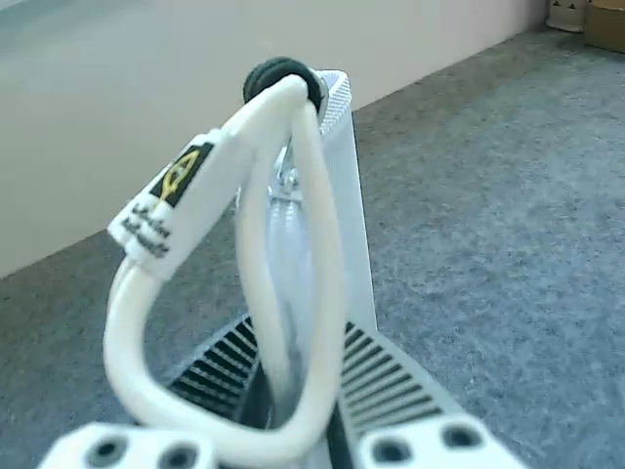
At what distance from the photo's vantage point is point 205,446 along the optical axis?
0.07 m

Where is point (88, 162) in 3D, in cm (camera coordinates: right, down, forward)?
(-24.6, -7.9, 48.7)

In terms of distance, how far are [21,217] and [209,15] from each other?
0.981ft

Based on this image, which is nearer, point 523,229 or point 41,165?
point 523,229

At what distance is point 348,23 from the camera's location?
516 millimetres

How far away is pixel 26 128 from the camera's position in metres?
0.44

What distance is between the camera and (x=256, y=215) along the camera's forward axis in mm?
96

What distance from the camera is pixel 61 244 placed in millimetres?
519

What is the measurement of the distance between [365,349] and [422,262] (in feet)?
0.87

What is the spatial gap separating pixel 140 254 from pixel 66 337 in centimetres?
39.5

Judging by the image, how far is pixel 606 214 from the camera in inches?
13.63

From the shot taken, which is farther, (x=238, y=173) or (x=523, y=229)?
(x=523, y=229)

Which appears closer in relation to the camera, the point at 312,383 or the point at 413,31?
the point at 312,383

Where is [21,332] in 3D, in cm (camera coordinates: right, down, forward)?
(-28.4, 9.6, 43.2)

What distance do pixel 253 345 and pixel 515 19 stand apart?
25.82 inches

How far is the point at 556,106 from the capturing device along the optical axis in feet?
1.52

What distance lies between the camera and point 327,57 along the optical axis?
0.53 m

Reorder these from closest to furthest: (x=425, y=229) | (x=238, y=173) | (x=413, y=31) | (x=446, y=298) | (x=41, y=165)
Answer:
1. (x=238, y=173)
2. (x=446, y=298)
3. (x=425, y=229)
4. (x=41, y=165)
5. (x=413, y=31)

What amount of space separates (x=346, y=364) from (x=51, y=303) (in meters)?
0.44

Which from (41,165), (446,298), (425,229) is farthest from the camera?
(41,165)

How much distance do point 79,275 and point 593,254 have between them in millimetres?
479

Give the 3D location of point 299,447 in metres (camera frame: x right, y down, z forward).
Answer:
(-0.003, 0.043, 0.090)

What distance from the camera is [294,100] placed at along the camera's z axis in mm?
97
